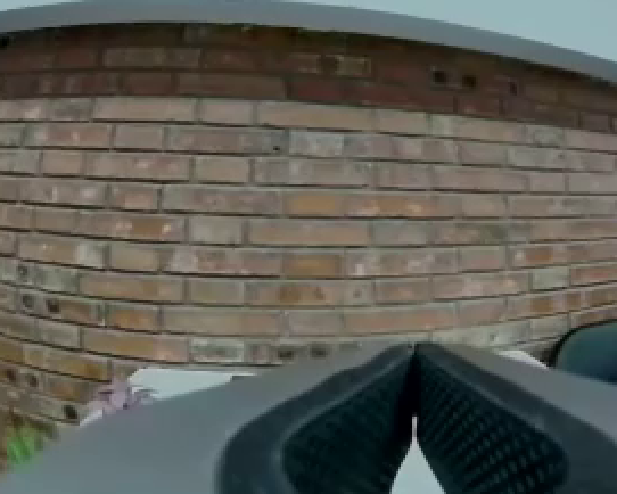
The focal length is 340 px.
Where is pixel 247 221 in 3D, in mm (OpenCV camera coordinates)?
(-118, -46, 676)

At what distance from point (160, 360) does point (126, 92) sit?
536 mm

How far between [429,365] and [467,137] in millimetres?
679

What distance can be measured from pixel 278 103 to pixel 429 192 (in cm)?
35.4

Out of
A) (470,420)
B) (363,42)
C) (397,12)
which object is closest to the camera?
(470,420)

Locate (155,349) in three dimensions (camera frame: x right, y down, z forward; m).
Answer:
(-0.305, 0.205, 0.700)

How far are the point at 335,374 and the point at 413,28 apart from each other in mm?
652

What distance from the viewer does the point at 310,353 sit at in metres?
0.690

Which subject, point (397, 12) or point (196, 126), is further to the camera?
point (196, 126)

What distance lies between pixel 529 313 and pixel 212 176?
73.5 cm

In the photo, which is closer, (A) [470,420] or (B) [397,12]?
(A) [470,420]

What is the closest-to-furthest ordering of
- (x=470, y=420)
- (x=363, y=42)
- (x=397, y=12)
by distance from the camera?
(x=470, y=420) → (x=397, y=12) → (x=363, y=42)

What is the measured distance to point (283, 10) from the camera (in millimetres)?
534

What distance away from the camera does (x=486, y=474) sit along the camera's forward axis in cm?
7.4

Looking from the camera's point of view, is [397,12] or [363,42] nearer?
[397,12]

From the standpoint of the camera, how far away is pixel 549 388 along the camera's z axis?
7.0cm

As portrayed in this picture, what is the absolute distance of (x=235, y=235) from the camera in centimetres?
67.8

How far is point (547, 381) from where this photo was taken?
0.074 meters

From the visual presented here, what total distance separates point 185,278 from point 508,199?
0.687m

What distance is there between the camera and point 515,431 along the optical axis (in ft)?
0.209

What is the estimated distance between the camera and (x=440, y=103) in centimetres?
64.4

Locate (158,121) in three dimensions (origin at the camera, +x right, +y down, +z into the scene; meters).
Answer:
(-0.310, -0.237, 0.668)

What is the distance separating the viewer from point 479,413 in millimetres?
77
